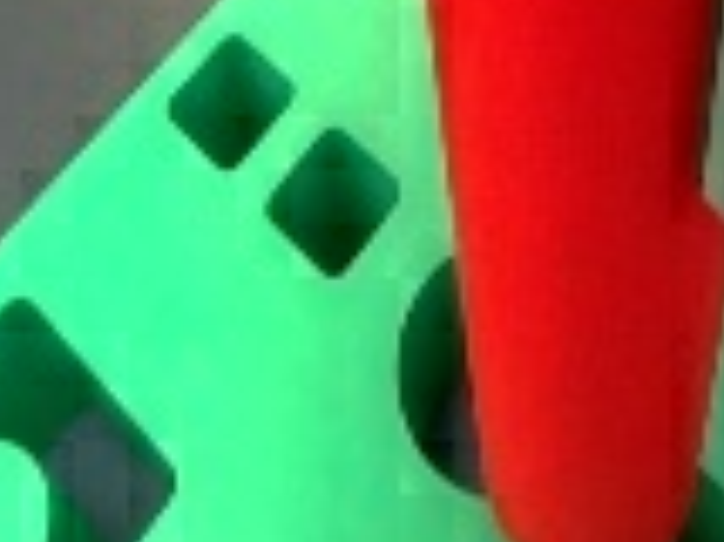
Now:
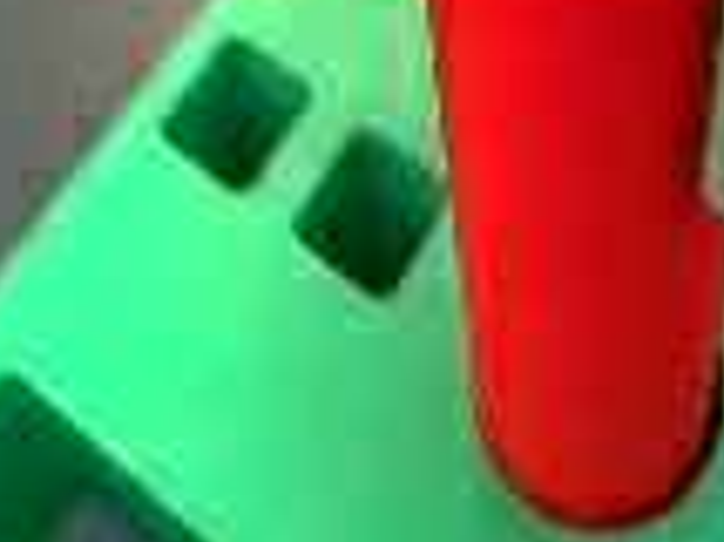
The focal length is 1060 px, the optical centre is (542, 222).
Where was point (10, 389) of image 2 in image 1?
[22, 311]
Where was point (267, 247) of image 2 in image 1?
[242, 222]
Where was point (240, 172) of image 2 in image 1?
[230, 155]
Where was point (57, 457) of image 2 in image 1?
[60, 370]
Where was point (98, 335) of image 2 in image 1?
[95, 274]
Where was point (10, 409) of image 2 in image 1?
[21, 327]
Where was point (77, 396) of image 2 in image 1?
[74, 323]
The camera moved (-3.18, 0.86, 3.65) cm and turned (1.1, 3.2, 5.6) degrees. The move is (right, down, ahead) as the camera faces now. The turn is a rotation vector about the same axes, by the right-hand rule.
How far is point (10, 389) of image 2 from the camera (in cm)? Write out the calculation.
Same point in image 1: (22, 311)
Lens distortion: small, but non-square pixels can throw off triangulation
Depth ≈ 22.0 cm
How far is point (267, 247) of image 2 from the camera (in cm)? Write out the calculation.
Same point in image 1: (242, 222)
Lens distortion: small
With the camera's turn undone = (242, 222) rotated by (-1.1, -3.2, -5.6) degrees = (179, 275)
Shift in x = 179 − 267 = -88 px
Pixels from centre = 179 − 542 = -363 px
Depth = (focal length × move right − pixels from centre × move ahead) / shift = (1060 × (-3.18) − (-363) × 3.65) / (-88) = (-3370.8 − (-1324.95)) / (-88) = -2045.85 / (-88) = 23.2 cm
